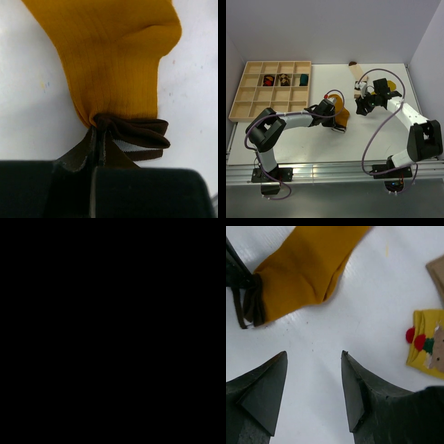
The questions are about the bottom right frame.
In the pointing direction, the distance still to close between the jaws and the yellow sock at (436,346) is 4.1 centimetres.
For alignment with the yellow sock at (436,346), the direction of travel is right.
